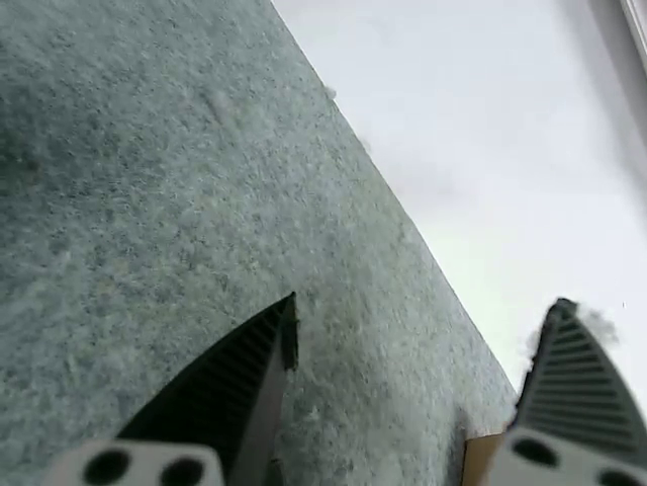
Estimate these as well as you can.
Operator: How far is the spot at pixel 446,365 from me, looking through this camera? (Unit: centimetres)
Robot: ~44.9 centimetres.
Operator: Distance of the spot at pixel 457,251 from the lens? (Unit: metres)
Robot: ~0.511 metres.
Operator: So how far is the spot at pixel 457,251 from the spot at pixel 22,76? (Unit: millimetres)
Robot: ~428 millimetres.
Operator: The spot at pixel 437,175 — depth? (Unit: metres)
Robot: ~0.470 metres.
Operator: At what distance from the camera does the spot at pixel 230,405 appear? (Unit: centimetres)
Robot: ~9.1 centimetres.
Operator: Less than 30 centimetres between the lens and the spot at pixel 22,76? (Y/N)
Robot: Y.
